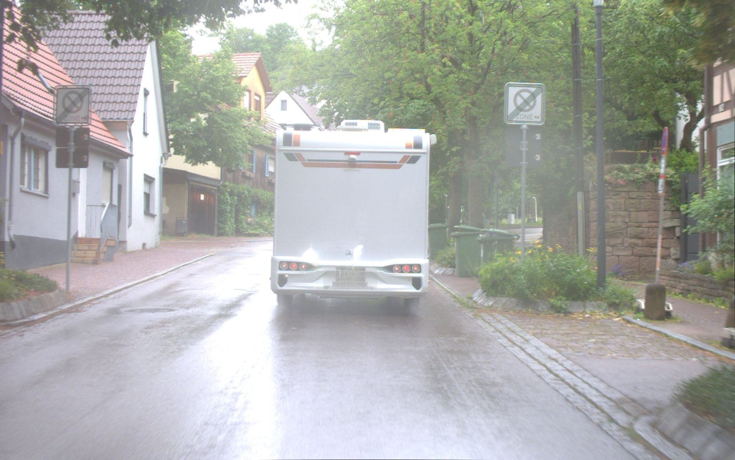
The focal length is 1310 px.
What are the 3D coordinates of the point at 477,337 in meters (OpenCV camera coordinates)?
(1.36, 1.35, 15.95)

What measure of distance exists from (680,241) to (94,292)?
13.8 metres

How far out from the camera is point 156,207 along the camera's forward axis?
39.8 metres

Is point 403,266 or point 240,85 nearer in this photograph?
point 403,266

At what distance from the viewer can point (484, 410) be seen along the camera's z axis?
10.1 m

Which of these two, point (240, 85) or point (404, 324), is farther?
point (240, 85)

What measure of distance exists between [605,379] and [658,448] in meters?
3.68

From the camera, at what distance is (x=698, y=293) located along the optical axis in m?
22.0

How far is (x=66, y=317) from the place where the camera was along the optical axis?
17.6m

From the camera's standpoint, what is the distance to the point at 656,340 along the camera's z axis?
625 inches

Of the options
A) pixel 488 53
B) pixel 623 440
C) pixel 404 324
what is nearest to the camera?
pixel 623 440

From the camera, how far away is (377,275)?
1815cm

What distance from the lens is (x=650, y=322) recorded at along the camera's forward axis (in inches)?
710

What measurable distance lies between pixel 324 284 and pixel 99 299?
4.87 metres

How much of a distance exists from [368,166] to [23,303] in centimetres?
497

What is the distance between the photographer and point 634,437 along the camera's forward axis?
8.81m

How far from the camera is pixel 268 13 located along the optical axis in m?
17.8

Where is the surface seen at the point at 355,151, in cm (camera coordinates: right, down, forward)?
(-13, -102, 1816)

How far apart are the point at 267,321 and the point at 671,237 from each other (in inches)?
553

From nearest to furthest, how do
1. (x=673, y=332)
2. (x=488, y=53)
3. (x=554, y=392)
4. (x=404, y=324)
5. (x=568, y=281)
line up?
1. (x=554, y=392)
2. (x=673, y=332)
3. (x=404, y=324)
4. (x=568, y=281)
5. (x=488, y=53)

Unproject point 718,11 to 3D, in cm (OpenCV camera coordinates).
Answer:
(313, -188, 1162)

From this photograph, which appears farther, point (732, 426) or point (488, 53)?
point (488, 53)

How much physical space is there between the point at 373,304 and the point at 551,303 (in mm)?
3035
